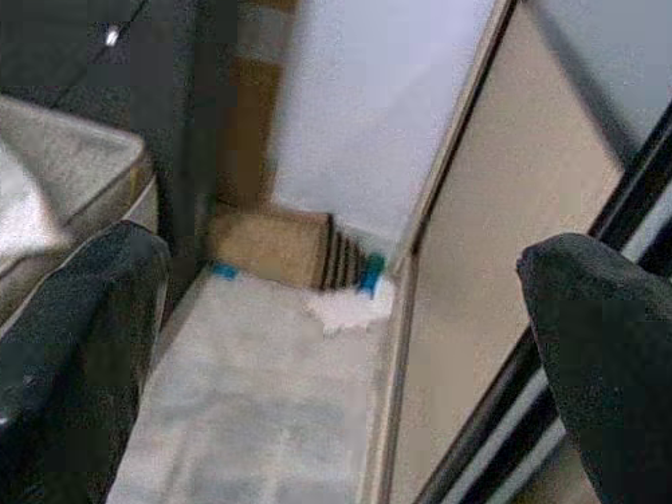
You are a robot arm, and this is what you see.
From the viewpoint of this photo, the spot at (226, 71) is 95.3 centimeters away.
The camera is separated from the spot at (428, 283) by 101.5 centimeters.
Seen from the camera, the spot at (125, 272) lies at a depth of 7.8 centimeters.
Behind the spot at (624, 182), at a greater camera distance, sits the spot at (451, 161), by 83.9 centimeters.
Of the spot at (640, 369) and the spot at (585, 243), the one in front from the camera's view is the spot at (640, 369).
